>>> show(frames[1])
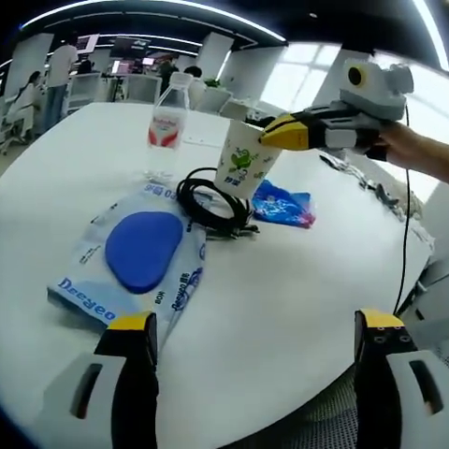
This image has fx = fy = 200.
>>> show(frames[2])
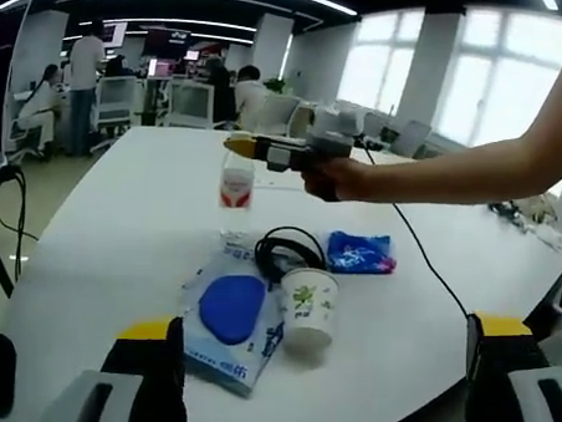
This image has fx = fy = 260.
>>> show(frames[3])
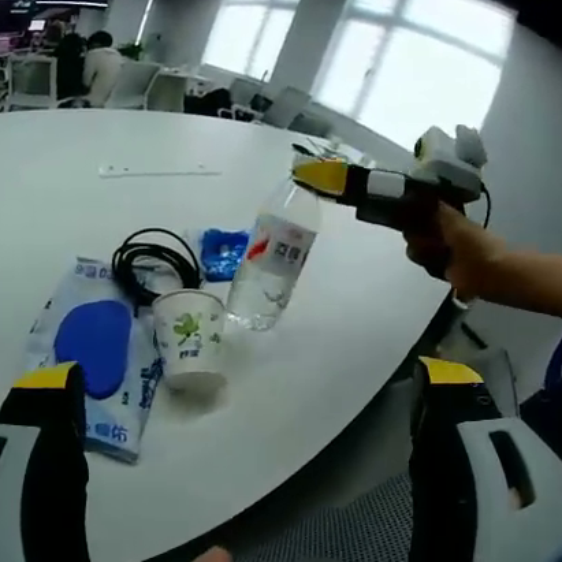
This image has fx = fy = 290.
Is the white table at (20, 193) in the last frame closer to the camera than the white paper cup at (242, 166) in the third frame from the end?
No
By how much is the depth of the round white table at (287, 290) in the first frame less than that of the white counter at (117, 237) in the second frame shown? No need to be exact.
11 centimeters
